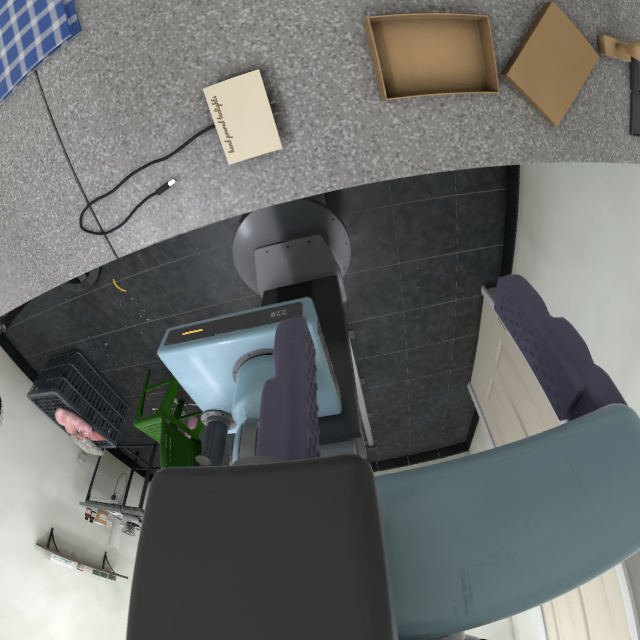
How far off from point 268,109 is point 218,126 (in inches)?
2.15

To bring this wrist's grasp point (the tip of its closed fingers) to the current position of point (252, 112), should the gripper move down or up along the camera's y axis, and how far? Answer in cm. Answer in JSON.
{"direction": "up", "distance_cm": 21.3}

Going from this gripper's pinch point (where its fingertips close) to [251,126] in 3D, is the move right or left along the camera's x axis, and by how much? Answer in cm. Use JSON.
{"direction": "left", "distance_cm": 6.7}

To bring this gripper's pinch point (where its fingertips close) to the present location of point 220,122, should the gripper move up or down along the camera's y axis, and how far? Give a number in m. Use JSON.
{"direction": "up", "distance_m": 0.206}

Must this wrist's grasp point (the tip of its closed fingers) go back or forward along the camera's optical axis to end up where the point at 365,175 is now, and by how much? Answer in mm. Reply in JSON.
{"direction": "forward", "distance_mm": 221}

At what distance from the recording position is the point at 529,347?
0.090 metres

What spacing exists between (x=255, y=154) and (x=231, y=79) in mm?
86

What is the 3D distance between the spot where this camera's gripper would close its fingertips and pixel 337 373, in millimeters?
718

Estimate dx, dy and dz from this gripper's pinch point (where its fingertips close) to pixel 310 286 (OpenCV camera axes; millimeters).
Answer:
(-31, -126, 1038)

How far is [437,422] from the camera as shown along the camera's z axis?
2410 mm

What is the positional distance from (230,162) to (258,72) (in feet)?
0.333

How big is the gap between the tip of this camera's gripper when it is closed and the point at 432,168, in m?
0.312

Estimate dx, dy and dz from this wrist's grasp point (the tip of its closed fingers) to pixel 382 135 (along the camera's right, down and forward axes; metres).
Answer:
(0.072, -0.208, 0.190)

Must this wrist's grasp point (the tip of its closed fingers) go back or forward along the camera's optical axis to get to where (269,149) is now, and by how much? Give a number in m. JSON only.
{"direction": "forward", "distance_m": 0.179}

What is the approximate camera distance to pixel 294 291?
1.156m

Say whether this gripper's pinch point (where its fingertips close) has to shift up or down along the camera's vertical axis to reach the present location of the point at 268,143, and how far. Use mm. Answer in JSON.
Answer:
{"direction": "up", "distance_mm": 186}

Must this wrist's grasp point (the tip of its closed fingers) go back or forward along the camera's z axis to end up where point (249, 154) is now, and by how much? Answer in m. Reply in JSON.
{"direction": "forward", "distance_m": 0.181}

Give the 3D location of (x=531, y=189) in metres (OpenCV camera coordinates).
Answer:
(0.851, -0.525, 1.019)

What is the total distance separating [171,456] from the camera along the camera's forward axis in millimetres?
1382

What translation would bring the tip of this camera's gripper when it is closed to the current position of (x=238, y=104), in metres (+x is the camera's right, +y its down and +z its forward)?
(-0.079, -0.220, 0.145)
